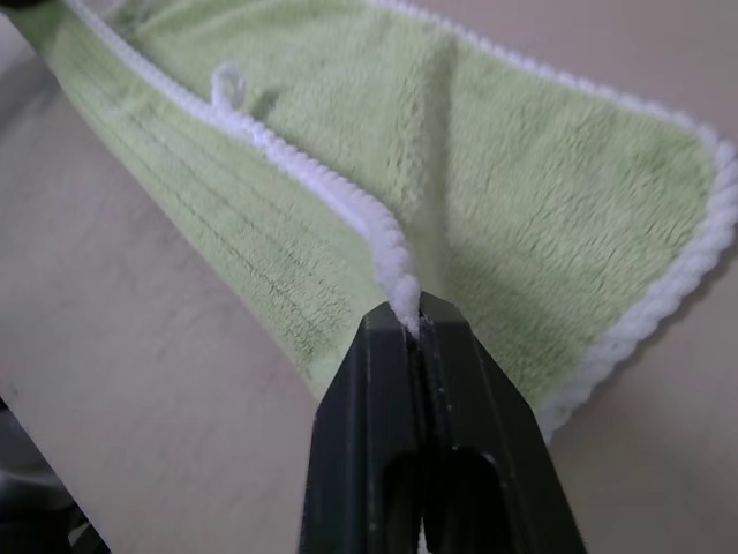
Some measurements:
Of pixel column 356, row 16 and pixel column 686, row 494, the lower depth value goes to pixel column 686, row 494.
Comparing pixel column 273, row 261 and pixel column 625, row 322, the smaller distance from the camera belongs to pixel column 625, row 322.
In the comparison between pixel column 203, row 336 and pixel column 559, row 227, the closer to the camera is pixel column 559, row 227.
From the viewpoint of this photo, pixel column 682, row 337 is 119 millimetres away.
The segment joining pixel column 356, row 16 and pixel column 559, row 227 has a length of 162 millimetres.
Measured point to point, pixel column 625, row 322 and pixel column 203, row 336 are 141 millimetres apart.
